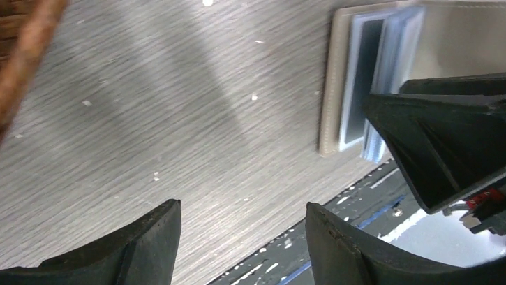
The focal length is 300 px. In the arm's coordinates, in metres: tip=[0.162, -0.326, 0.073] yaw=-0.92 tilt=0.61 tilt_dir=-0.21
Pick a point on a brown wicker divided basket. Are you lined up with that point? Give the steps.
Brown wicker divided basket: at (1, 28)
Going straight down, the gripper lands at: (201, 159)
Gap right in the image ≈ -0.080 m
Gap up in the image ≈ 0.080 m
Image right, in the arm's axes = (cos(yaw), sin(yaw)) = (cos(-0.92), sin(-0.92)) = (0.606, -0.796)
Image up, in the arm's axes = (-sin(yaw), cos(yaw)) = (0.796, 0.606)
Move = gap right × image right + gap up × image up = -0.080 × (0.606, -0.796) + 0.080 × (0.796, 0.606) = (0.015, 0.112) m
Goal = tip + move = (0.162, -0.326) + (0.015, 0.112) = (0.177, -0.214) m
Distance to move = √(0.015² + 0.112²) = 0.113 m
Lined up (within 0.02 m)? 0.113 ≥ 0.02, so no
